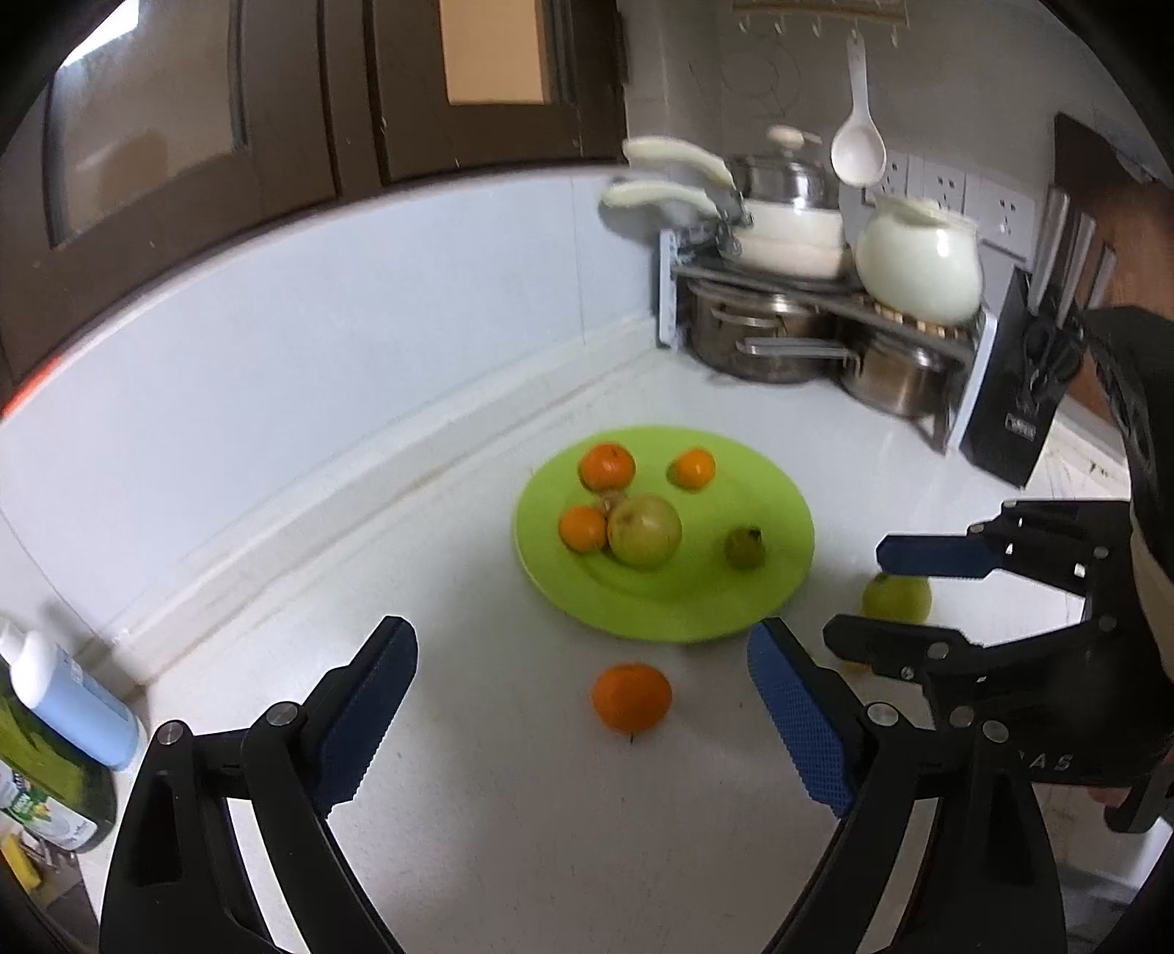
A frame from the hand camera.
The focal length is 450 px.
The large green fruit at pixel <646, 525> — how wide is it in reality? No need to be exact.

~5 centimetres

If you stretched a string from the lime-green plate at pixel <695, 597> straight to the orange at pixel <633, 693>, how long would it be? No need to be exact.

~9 centimetres

